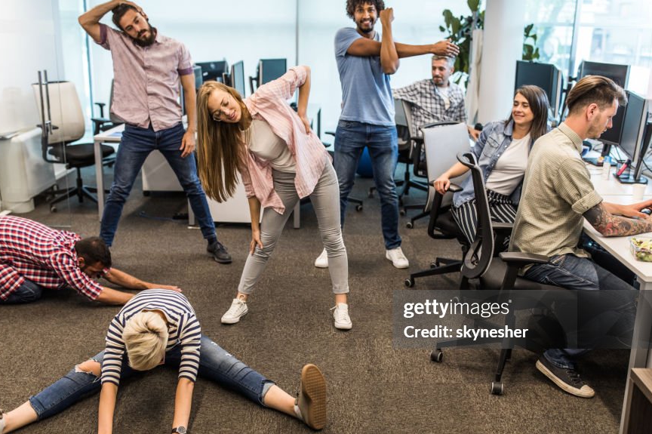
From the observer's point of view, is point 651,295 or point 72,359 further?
point 72,359

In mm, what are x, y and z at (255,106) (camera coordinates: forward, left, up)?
(3043, 303, 476)

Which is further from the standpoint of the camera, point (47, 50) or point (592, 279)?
point (47, 50)

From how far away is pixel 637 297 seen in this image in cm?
273

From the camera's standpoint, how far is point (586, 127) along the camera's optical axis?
2774 millimetres

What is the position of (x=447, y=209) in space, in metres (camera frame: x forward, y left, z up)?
(3.68, -0.63, 0.04)

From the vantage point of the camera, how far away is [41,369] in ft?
9.64

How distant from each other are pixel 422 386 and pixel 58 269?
180cm

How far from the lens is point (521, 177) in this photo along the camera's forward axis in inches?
131

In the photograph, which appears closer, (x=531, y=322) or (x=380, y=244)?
(x=531, y=322)

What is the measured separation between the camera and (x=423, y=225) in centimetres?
506

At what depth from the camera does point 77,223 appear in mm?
4966

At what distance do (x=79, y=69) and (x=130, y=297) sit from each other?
14.5 feet

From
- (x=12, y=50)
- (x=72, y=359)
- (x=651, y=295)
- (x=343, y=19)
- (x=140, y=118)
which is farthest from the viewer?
(x=343, y=19)

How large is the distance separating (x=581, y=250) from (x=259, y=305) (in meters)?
1.60

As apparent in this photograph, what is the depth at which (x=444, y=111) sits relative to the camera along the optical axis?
4975mm

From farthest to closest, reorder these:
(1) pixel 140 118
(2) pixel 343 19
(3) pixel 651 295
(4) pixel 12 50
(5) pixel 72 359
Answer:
(2) pixel 343 19 → (4) pixel 12 50 → (1) pixel 140 118 → (5) pixel 72 359 → (3) pixel 651 295

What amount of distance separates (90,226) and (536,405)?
3349 millimetres

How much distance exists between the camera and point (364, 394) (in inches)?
110

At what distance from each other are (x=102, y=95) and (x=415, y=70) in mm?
3293

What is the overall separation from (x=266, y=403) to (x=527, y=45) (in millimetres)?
4435

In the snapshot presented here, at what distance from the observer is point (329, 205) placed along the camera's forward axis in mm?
3249

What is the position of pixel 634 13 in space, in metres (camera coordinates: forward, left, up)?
(5.28, -2.27, 1.50)
